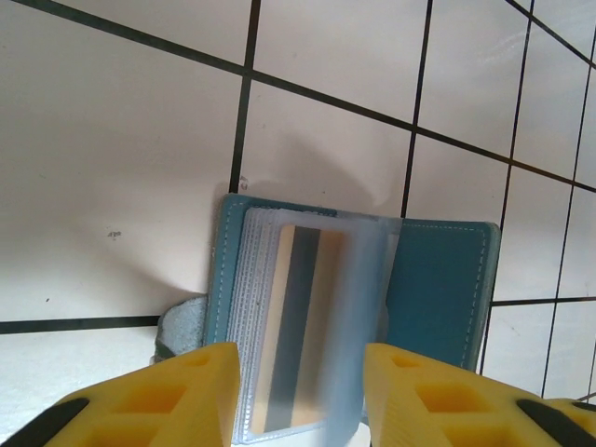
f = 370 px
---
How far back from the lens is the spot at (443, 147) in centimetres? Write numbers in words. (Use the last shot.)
twenty-one centimetres

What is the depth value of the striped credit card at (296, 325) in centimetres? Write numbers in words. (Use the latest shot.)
thirteen centimetres

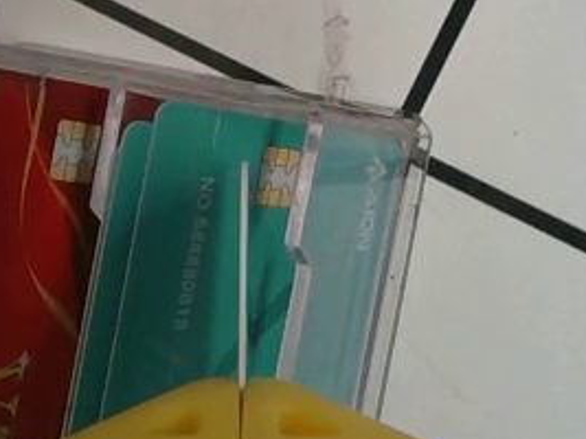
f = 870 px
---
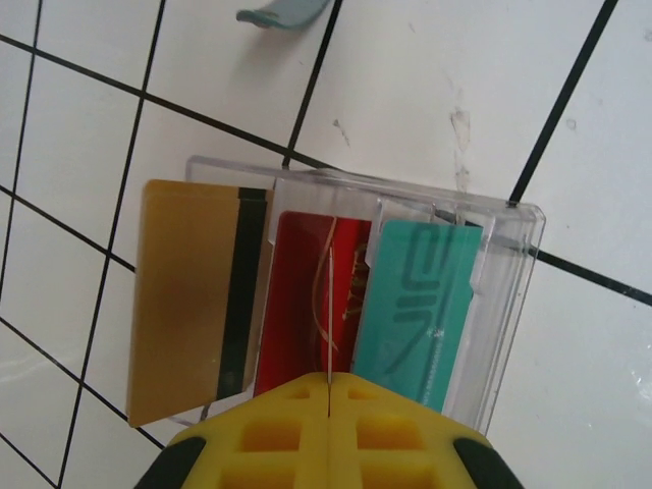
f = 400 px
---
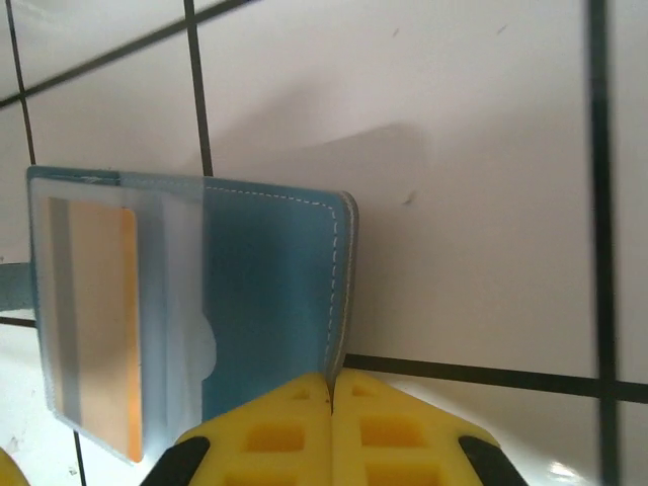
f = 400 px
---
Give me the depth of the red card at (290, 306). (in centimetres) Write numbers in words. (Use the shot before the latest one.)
thirteen centimetres

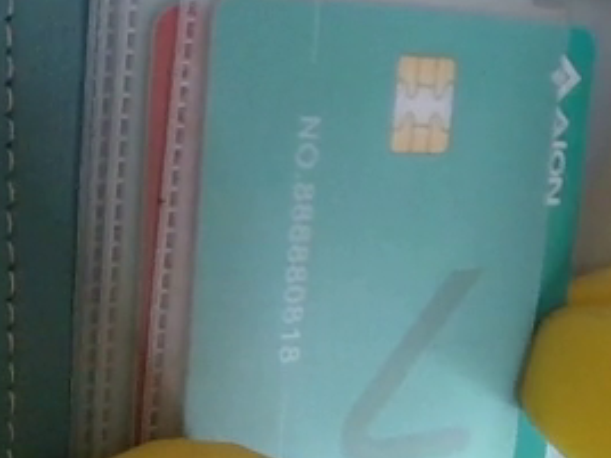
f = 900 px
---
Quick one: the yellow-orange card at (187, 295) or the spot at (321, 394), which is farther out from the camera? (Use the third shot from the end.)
the yellow-orange card at (187, 295)

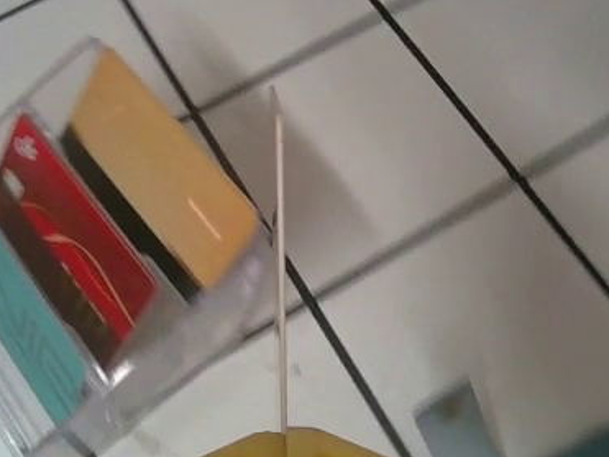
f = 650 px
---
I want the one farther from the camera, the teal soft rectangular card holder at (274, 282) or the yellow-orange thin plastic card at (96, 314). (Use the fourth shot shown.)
the yellow-orange thin plastic card

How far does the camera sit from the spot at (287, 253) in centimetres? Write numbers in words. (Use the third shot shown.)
thirteen centimetres

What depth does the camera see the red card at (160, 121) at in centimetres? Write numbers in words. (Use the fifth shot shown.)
nine centimetres

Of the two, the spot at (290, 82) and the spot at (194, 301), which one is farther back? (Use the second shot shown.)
the spot at (290, 82)

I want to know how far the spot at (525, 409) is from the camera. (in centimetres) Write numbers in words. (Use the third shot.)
sixteen centimetres

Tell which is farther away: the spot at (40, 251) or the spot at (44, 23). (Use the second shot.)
the spot at (44, 23)

